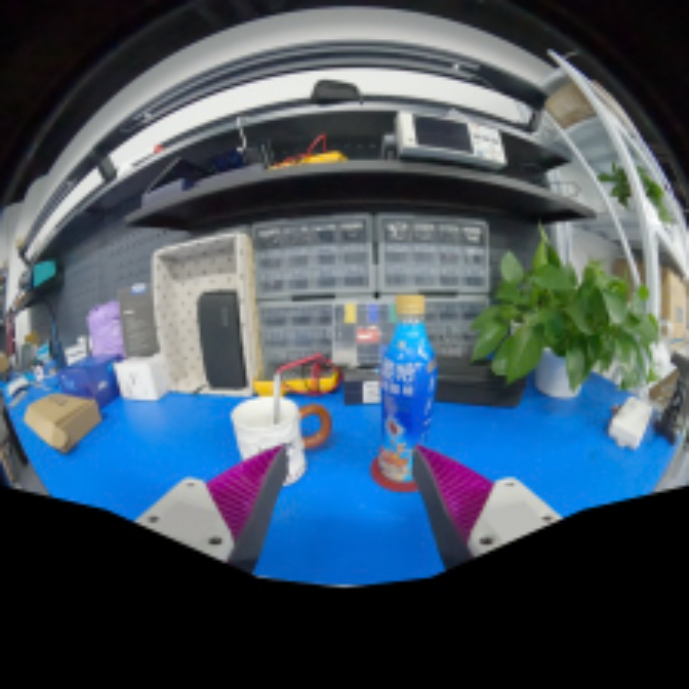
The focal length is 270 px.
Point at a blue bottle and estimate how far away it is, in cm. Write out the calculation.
Pixel: (407, 370)
Opposite edges: (381, 388), (434, 389)
Apparent span = sqrt((434 - 381)^2 + (389 - 388)^2) = 53 px
Real span ≈ 5.3 cm
Distance from the camera = focal length * real span / apparent span = 270 * 5.3 / 53 = 27.0 cm
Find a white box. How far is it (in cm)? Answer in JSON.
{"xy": [136, 376], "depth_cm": 49.4}
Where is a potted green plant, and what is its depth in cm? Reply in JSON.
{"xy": [555, 321], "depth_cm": 33.6}
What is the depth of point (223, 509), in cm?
7.9
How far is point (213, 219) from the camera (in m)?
0.680
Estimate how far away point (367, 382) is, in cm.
49.9
